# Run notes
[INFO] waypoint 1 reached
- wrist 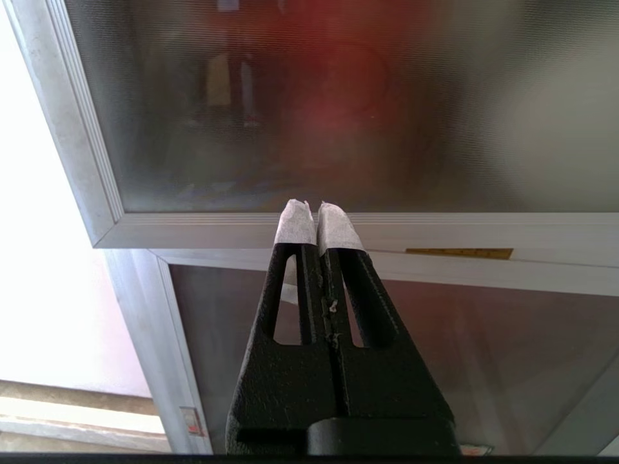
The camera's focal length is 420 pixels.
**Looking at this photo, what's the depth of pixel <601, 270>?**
368 mm

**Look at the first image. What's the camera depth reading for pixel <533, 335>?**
435 mm

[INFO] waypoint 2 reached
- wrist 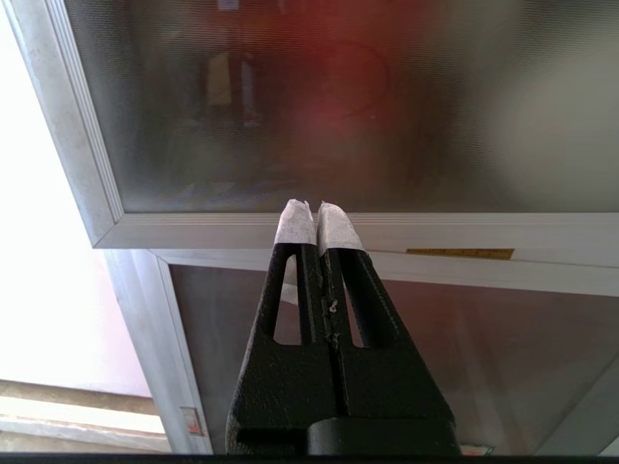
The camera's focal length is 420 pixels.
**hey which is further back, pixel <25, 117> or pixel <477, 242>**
pixel <25, 117>

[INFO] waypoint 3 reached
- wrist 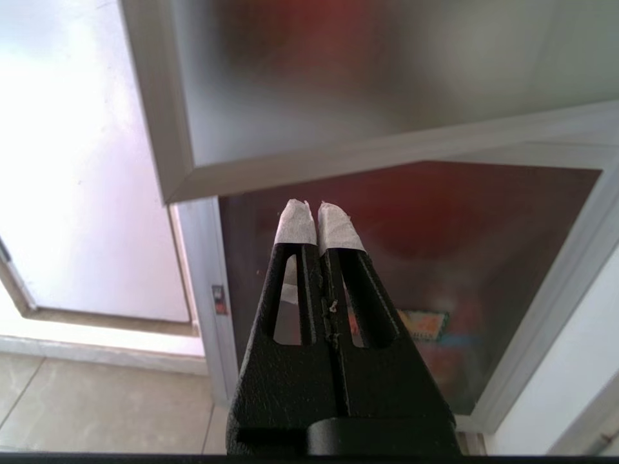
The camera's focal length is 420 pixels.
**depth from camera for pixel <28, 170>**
914 mm

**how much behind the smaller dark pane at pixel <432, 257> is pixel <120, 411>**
489 mm

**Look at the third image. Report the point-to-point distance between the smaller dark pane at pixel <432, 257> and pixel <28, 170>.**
901 mm

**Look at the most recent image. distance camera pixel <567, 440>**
694 mm

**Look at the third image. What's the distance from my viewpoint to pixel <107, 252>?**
1056 mm

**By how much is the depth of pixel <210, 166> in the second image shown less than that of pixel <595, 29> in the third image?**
63 mm

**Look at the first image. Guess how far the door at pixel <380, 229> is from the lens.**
358 mm

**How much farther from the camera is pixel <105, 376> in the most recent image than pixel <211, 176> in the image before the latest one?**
912 mm

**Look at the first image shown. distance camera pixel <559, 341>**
441 mm

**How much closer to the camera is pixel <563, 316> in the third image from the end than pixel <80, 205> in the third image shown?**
553 mm

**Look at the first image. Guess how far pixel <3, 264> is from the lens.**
743 mm

